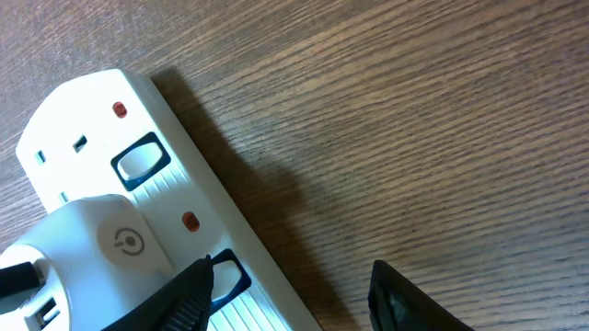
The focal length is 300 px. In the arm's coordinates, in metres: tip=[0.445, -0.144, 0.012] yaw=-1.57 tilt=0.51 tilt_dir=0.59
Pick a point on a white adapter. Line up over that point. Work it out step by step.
White adapter: pixel (101, 244)
Spot straight below the gripper: (307, 254)
Gap right in the picture ≈ -0.050 m
Gap up in the picture ≈ 0.011 m
Picture right, in the arm's axes = (cos(yaw), sin(yaw)) = (cos(-1.57), sin(-1.57)) = (0.001, -1.000)
Picture up, in the arm's axes = (-sin(yaw), cos(yaw)) = (1.000, 0.001)
Move = gap right · picture right + gap up · picture up = -0.050 · (0.001, -1.000) + 0.011 · (1.000, 0.001) = (0.011, 0.050) m
Target = tip + move = (0.445, -0.144) + (0.011, 0.050) = (0.456, -0.094) m
Length of the move = √(0.011² + 0.050²) = 0.051 m
Lined up already (within 0.02 m)? 0.051 ≥ 0.02, so no
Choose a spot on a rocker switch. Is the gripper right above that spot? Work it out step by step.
Rocker switch: pixel (139, 158)
Spot straight below the gripper: (307, 254)
Gap right in the picture ≈ -0.063 m
Gap up in the picture ≈ 0.036 m
Picture right, in the arm's axes = (cos(yaw), sin(yaw)) = (cos(-1.57), sin(-1.57)) = (0.001, -1.000)
Picture up, in the arm's axes = (-sin(yaw), cos(yaw)) = (1.000, 0.001)
Move = gap right · picture right + gap up · picture up = -0.063 · (0.001, -1.000) + 0.036 · (1.000, 0.001) = (0.036, 0.063) m
Target = tip + move = (0.445, -0.144) + (0.036, 0.063) = (0.481, -0.081) m
Length of the move = √(0.036² + 0.063²) = 0.073 m
Lined up (within 0.02 m)? 0.073 ≥ 0.02, so no
